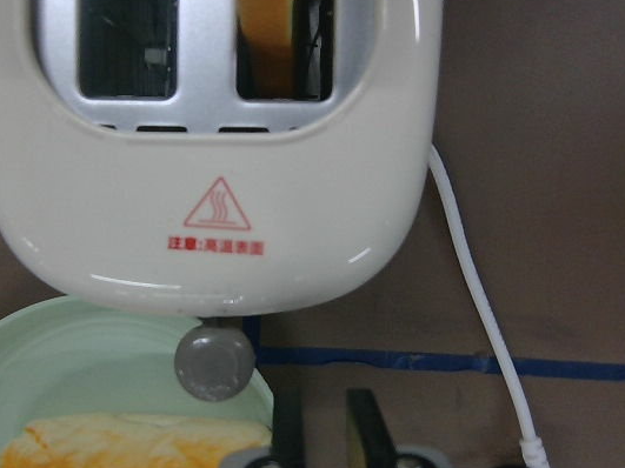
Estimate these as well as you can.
The gap from the gripper tips to the green plate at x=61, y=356 is around 18.9 centimeters.
